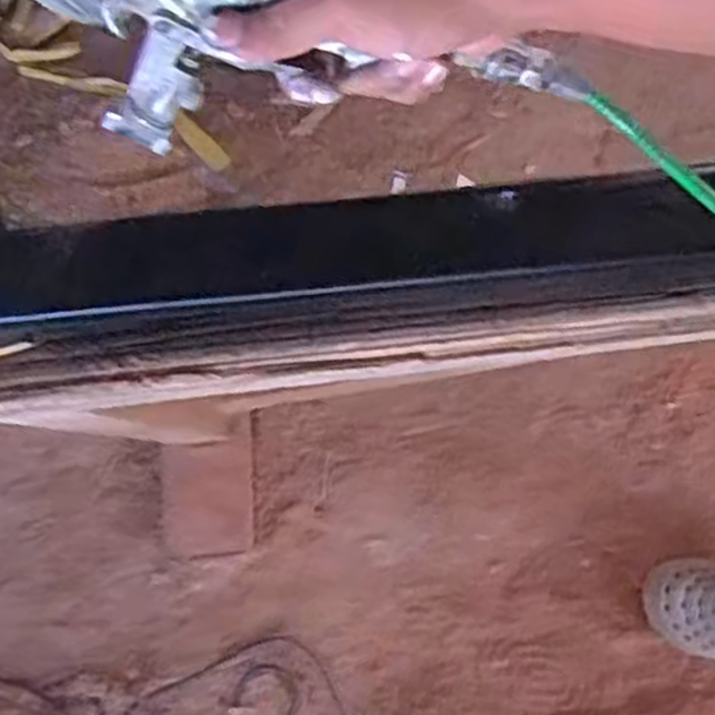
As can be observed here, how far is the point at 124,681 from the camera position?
1.292m

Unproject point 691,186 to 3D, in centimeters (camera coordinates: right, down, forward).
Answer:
(18.2, -9.3, 46.3)

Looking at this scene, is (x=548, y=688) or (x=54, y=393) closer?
(x=54, y=393)

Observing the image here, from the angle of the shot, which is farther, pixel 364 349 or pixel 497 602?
pixel 497 602

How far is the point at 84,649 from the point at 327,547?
36.8 centimetres

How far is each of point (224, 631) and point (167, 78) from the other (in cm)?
100.0

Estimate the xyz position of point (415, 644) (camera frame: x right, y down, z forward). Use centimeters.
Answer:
(8.5, 41.0, 126.6)

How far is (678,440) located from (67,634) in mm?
923

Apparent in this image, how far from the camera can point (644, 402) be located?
4.142ft

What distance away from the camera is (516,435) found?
4.254 feet

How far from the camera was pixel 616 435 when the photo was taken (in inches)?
50.06

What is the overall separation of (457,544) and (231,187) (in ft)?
2.129

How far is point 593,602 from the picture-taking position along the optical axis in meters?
1.241

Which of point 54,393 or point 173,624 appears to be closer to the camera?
point 54,393

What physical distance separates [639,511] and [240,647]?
601 mm

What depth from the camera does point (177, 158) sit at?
1425 mm

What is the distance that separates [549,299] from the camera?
0.579 metres

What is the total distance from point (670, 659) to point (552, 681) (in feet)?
0.559

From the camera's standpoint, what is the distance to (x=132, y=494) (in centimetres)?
135.1

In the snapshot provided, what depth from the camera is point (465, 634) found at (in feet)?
4.138

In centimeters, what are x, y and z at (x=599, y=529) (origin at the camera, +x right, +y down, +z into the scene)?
(35.3, 25.2, 125.9)
